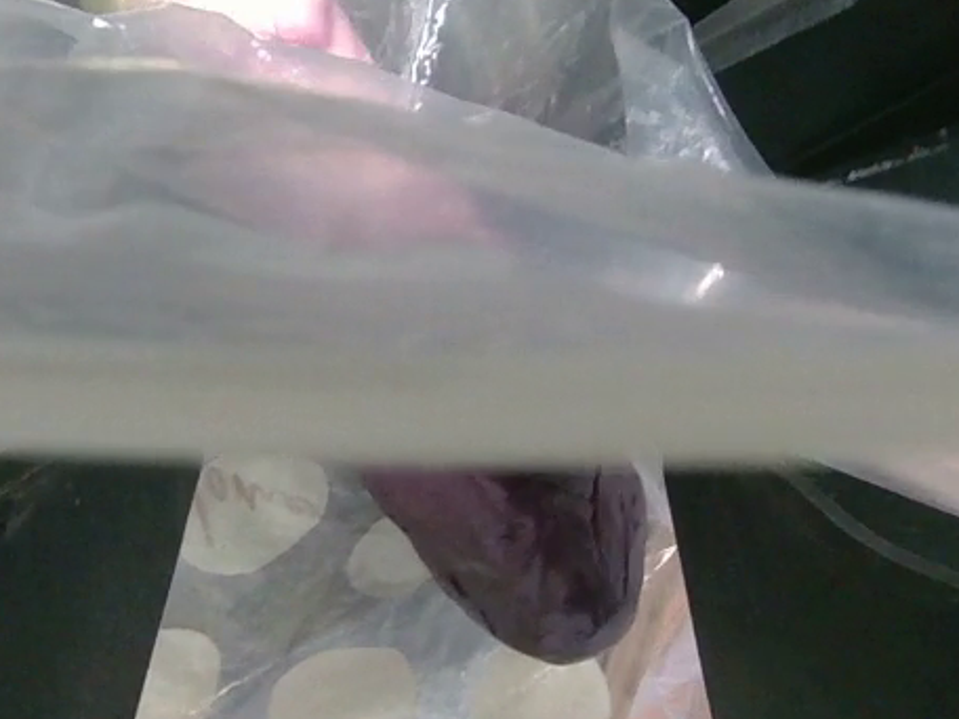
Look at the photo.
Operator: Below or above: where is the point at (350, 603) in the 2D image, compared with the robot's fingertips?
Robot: The point at (350, 603) appears below the robot's fingertips in the 2D image.
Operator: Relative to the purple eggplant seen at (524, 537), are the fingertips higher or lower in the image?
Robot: The fingertips are higher in the image.
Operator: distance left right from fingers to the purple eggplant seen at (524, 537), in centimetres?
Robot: About 1.5 centimetres right.
